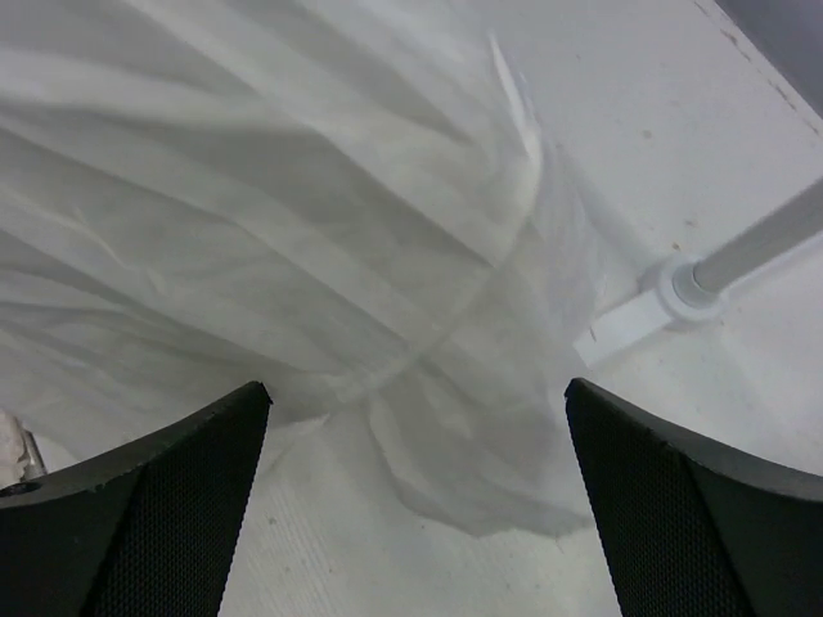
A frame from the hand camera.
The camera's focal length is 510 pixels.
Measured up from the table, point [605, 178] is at 0.0 centimetres.
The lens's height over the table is 36.7 centimetres.
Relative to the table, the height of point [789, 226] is 13.1 centimetres.
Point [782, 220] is 12.9 centimetres above the table.
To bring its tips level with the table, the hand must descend 21.9 centimetres.
